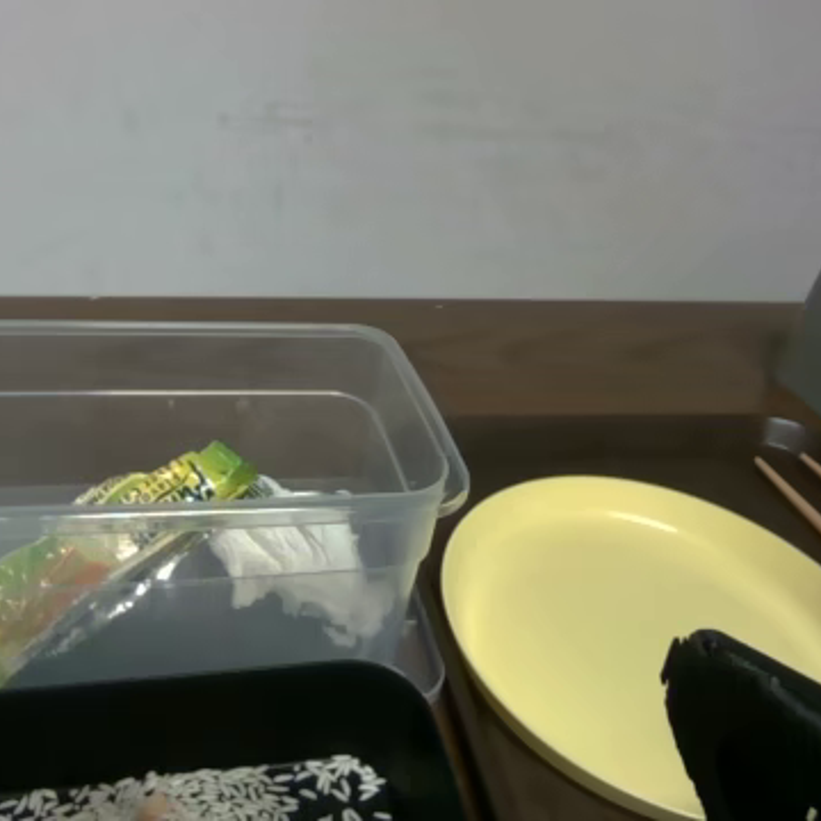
Input: Does the green-yellow snack wrapper lie left or right of the jaws?
Options: right | left
Output: left
Input: does the gripper need to shift right to line up with the round pale-yellow plate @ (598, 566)
Options: No | Yes
Output: Yes
Input: Along the tool's pointing axis, how far past the tip is the round pale-yellow plate?
Options: 40 centimeters | 22 centimeters
Output: 22 centimeters
Input: How far into the scene is the green-yellow snack wrapper, counting from the camera?
Options: 13 centimeters | 24 centimeters
Output: 24 centimeters
